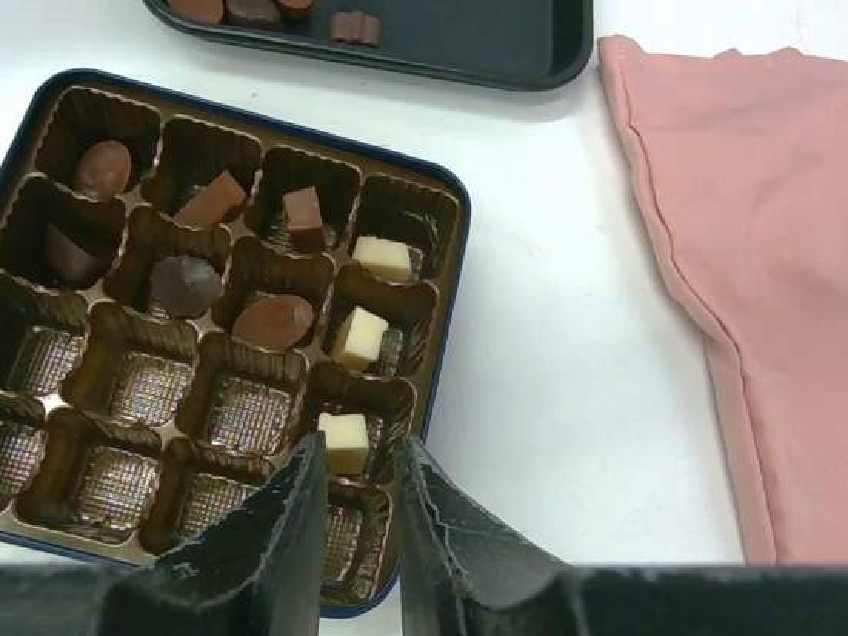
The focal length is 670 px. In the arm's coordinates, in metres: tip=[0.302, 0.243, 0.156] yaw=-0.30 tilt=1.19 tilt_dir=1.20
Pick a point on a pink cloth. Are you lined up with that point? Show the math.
Pink cloth: pixel (828, 170)
Going straight down, the gripper lands at: (308, 510)
Offset right in the image ≈ 0.260 m
Offset up in the image ≈ 0.171 m
Image right, in the arm's axes = (cos(yaw), sin(yaw)) = (cos(-0.30), sin(-0.30)) = (0.955, -0.296)
Image up, in the arm's axes = (-sin(yaw), cos(yaw)) = (0.296, 0.955)
Move = offset right · image right + offset up · image up = 0.260 · (0.955, -0.296) + 0.171 · (0.296, 0.955) = (0.299, 0.086) m
Goal = tip + move = (0.302, 0.243) + (0.299, 0.086) = (0.601, 0.329) m
Distance to move = √(0.299² + 0.086²) = 0.311 m
Lined up (within 0.02 m)? 0.311 ≥ 0.02, so no
